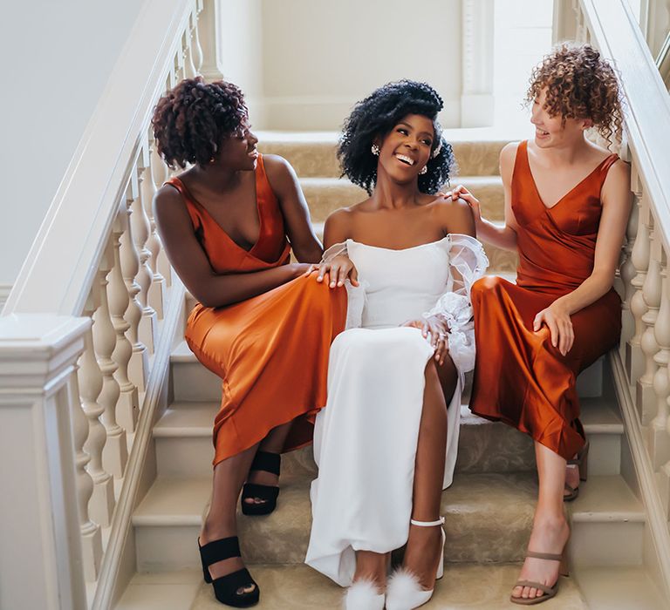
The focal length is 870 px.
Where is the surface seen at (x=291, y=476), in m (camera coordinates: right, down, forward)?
(-0.12, 0.49, 2.46)

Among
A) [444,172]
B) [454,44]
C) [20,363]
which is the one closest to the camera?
[20,363]

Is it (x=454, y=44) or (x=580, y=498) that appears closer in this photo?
(x=580, y=498)

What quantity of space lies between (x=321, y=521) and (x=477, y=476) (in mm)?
560

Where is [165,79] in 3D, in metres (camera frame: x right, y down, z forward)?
(-0.53, -0.70, 2.69)

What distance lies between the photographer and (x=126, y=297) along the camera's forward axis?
231 centimetres

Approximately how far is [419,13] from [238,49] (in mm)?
1270

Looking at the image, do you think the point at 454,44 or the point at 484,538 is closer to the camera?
the point at 484,538

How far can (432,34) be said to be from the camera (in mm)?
5352

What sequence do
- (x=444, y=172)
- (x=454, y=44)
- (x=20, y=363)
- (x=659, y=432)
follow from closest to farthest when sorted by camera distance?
(x=20, y=363) < (x=659, y=432) < (x=444, y=172) < (x=454, y=44)

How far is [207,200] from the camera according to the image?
8.14 ft

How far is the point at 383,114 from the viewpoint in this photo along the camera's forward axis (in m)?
2.47

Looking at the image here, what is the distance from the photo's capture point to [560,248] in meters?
2.50

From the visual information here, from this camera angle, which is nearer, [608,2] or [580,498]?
[580,498]

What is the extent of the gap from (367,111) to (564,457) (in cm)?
111

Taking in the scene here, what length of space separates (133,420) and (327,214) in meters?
1.41

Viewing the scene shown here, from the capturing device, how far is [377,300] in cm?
242

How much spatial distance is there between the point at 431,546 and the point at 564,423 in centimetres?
45

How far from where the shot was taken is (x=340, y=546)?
2.05 meters

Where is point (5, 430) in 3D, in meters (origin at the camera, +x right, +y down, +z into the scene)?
(-0.60, 0.23, 1.57)

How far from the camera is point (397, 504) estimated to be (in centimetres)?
205

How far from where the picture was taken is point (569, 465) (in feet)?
7.50

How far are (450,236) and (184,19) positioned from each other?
1.30 metres
